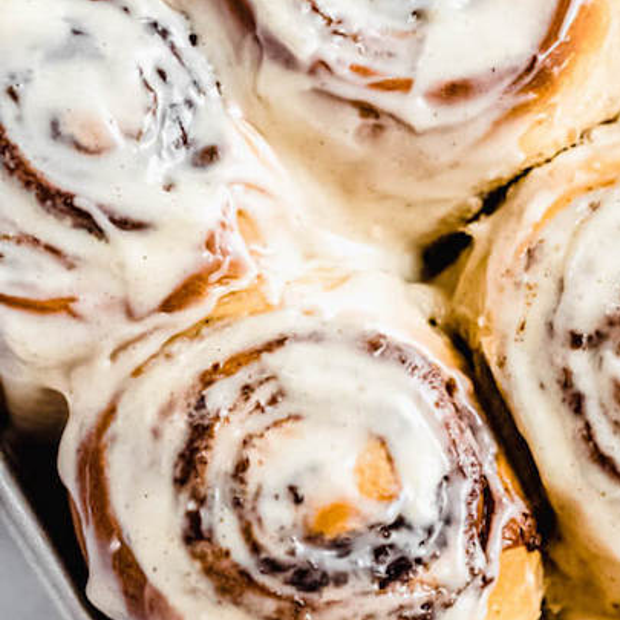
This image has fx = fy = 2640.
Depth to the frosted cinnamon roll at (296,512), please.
Approximately 496 mm.
